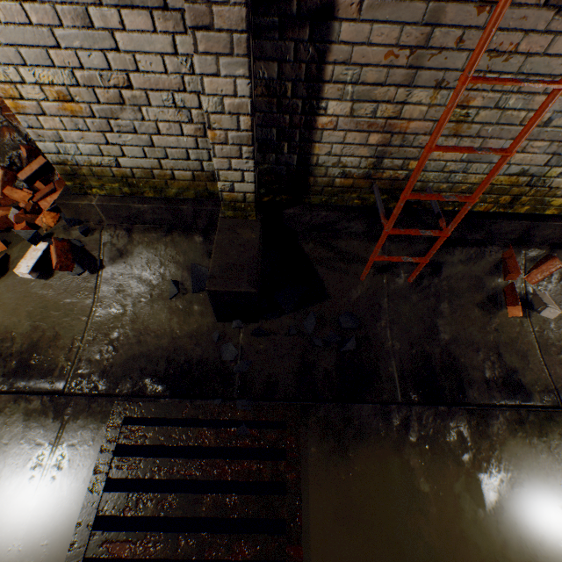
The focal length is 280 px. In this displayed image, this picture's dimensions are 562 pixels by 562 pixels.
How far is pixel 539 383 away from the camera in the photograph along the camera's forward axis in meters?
2.24

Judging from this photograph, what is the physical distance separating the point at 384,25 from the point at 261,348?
215 centimetres

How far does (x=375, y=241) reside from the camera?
252 centimetres

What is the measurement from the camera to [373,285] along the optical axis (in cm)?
249

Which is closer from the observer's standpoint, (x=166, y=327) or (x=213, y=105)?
(x=213, y=105)

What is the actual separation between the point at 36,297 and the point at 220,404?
1.82 m

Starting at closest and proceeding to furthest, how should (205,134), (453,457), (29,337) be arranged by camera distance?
(205,134) → (453,457) → (29,337)

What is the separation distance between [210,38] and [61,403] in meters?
2.60

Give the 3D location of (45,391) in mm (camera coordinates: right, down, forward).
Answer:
(-1744, 815, 2078)

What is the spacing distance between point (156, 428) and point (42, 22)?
2.49 m

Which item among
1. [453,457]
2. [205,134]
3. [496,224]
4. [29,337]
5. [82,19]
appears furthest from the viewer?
[496,224]

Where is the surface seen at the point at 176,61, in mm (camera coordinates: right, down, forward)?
(-578, -1221, 1560)

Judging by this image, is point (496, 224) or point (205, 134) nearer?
point (205, 134)

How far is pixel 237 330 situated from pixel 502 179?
94.6 inches

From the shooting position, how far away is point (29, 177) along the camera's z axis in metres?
2.95

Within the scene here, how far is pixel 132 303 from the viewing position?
240 cm

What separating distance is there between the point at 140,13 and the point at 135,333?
6.68 ft

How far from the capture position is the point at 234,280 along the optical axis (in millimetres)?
1964

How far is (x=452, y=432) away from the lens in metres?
2.15

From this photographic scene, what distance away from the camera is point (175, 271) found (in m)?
2.46

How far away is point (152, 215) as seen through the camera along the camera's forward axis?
2.42m

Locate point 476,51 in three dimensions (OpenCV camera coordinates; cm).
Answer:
(77, -91, 111)

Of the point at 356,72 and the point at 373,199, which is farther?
the point at 373,199
